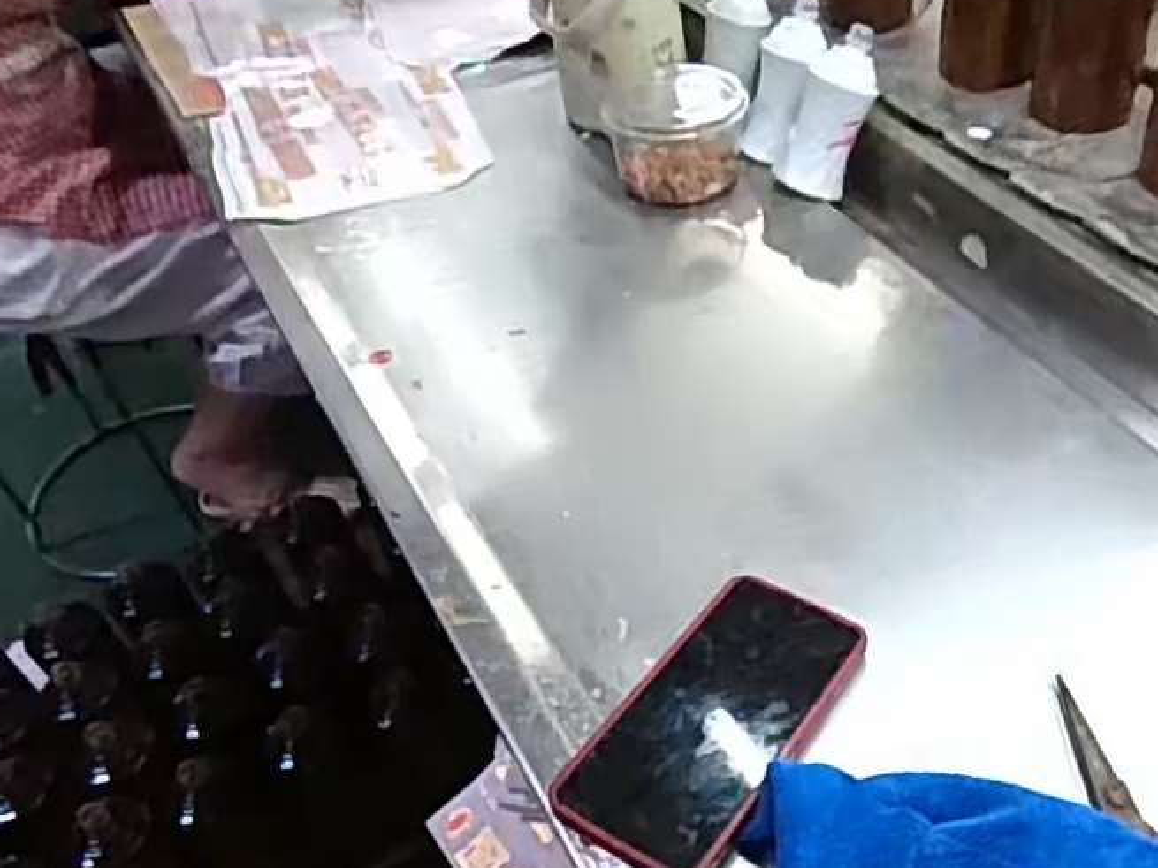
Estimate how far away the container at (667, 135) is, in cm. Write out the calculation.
Edge pixels: (680, 62), (680, 208)
Real span ~ 12.0 cm
Span in the image = 208 - 62 = 146 px
Focal length ~ 1070 px
Distance = focal length * real span / span in the image = 1070 * 12.0 / 146 = 87.9 cm
